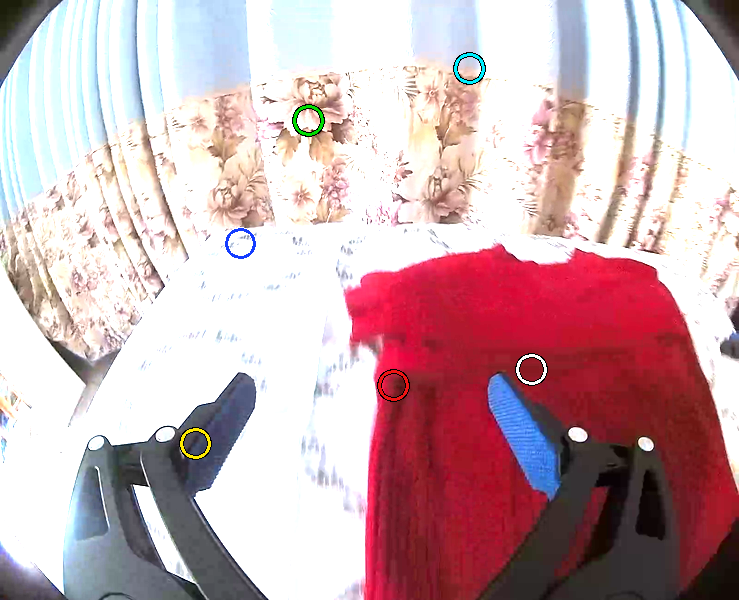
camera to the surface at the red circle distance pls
Around 193 millimetres
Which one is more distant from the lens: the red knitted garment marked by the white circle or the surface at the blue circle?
The surface at the blue circle
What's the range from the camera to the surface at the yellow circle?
Around 62 millimetres
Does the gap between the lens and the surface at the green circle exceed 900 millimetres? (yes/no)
No
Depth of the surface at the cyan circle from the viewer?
Around 364 millimetres
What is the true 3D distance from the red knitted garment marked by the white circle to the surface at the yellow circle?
Around 219 millimetres
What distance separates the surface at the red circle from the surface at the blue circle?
Around 330 millimetres
